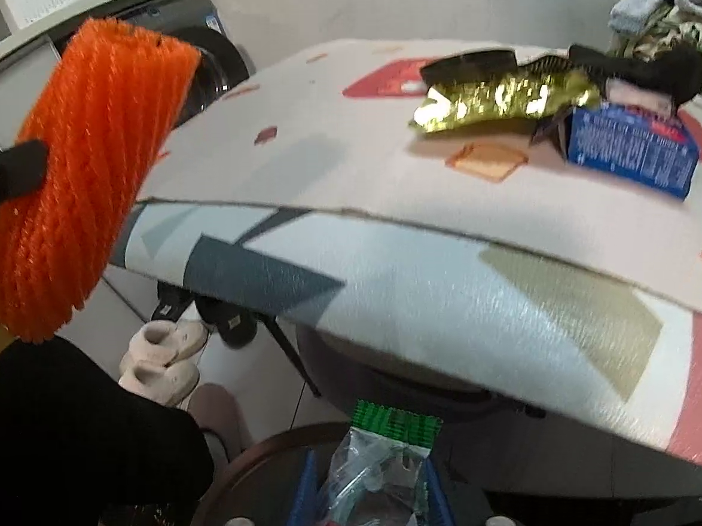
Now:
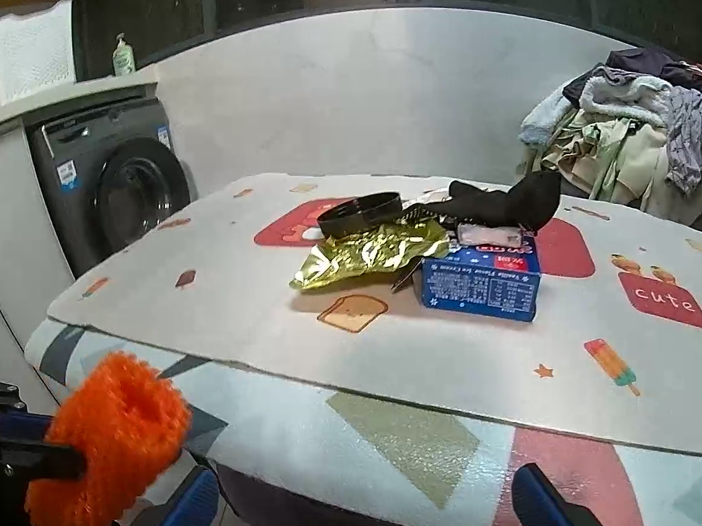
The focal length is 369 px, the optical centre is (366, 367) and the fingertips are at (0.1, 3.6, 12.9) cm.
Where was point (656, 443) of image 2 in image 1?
out of view
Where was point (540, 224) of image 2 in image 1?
[682, 100]
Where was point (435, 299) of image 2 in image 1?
[583, 157]
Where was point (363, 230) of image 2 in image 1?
[479, 80]
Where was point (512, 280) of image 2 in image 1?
[670, 150]
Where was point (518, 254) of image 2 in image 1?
[668, 125]
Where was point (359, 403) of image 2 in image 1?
[519, 261]
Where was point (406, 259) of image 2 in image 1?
[553, 106]
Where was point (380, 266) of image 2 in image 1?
[519, 112]
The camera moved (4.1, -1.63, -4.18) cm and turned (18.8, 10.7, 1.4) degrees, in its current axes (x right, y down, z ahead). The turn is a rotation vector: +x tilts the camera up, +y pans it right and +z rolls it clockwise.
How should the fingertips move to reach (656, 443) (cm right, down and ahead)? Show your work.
Match in image 1: out of view, so can't triangulate
Estimated depth ≈ 15.5 cm
Right of the camera ≈ 16.2 cm
Down from the camera ≈ 4.3 cm
From the fingertips = (right, down, depth) − fingertips = (16.2, 4.3, 15.5) − (0.1, 3.6, 12.9) = (16.1, 0.7, 2.6) cm
Between the fingers? no
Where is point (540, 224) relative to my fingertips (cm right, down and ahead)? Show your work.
Match in image 1: (682, 100)
Lens distortion: too large to triangulate
Estimated depth ≈ 23.9 cm
Right of the camera ≈ 13.0 cm
Down from the camera ≈ -10.7 cm
From the fingertips = (right, down, depth) − fingertips = (13.0, -10.7, 23.9) − (0.1, 3.6, 12.9) = (12.9, -14.3, 11.0) cm
Between the fingers? no
